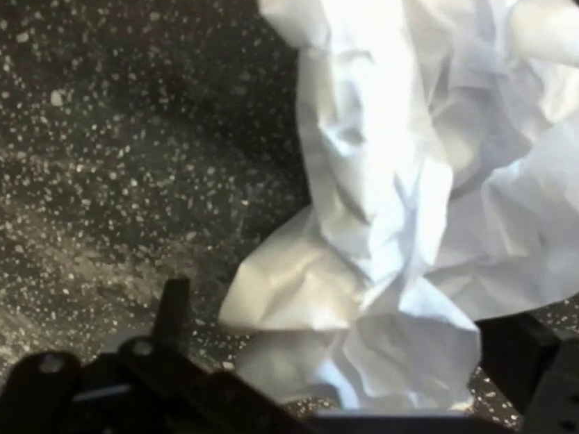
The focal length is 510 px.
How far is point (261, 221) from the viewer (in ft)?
0.55

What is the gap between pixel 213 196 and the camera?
16.6 cm

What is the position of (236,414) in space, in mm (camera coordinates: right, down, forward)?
(-9, 34, 85)

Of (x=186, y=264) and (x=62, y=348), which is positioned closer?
(x=186, y=264)

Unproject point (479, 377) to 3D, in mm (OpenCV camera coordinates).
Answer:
(68, 59, 194)

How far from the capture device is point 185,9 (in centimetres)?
14.2

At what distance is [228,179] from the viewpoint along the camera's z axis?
0.537ft

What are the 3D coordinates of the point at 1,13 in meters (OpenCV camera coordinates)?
(-0.086, -0.061, 0.145)

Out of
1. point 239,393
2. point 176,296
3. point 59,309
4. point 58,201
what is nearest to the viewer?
point 239,393

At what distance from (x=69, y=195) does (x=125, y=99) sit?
42 millimetres

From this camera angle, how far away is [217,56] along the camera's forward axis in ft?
0.48

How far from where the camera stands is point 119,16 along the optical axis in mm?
144

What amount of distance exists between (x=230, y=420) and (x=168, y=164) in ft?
0.32

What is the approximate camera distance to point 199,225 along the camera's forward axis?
0.562 ft

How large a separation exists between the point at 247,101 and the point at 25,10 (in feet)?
0.23

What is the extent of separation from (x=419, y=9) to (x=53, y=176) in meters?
0.12

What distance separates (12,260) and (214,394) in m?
0.13

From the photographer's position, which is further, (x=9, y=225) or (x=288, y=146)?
(x=9, y=225)

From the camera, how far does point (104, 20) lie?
145 millimetres

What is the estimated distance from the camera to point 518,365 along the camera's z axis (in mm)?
137

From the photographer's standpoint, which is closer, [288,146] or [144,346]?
[144,346]

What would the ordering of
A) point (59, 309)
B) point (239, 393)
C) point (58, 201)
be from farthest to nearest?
point (59, 309) → point (58, 201) → point (239, 393)

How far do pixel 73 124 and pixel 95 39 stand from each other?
0.093 feet
